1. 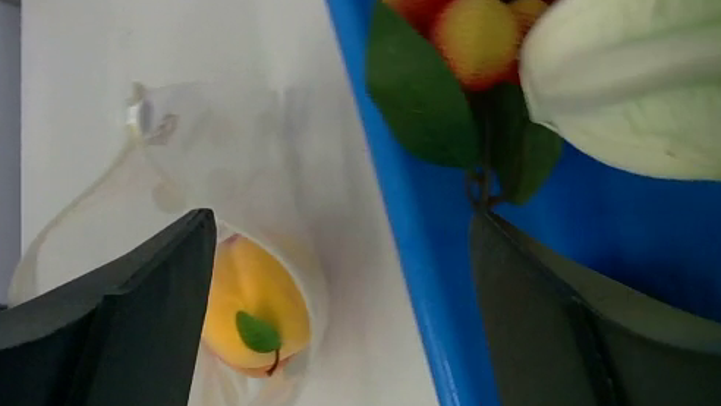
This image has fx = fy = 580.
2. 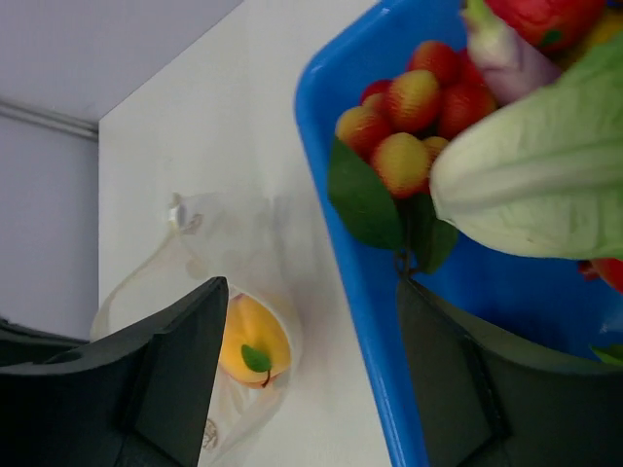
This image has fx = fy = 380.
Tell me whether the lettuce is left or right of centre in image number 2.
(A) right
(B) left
(A) right
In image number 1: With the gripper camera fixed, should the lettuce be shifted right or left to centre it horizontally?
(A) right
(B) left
(B) left
